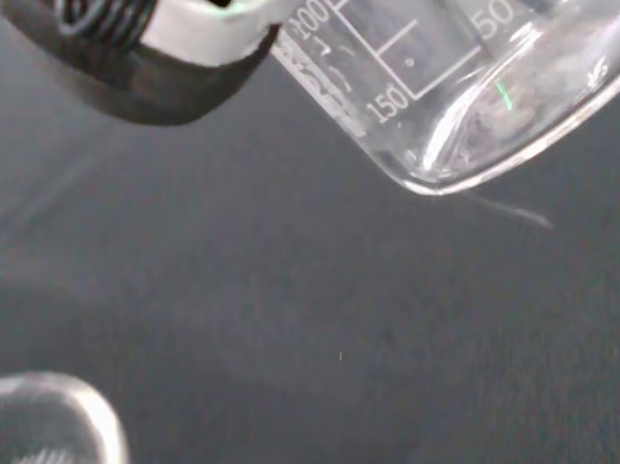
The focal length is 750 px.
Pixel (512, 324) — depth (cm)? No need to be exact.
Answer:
About 27 cm.
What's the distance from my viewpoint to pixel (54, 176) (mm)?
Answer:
Estimated at 414 mm.
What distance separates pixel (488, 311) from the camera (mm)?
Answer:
The depth is 272 mm.
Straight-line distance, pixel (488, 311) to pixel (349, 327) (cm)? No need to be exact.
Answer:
They're about 5 cm apart.
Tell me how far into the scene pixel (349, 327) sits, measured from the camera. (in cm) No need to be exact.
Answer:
It's about 28 cm away.
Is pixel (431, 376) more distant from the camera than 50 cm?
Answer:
No
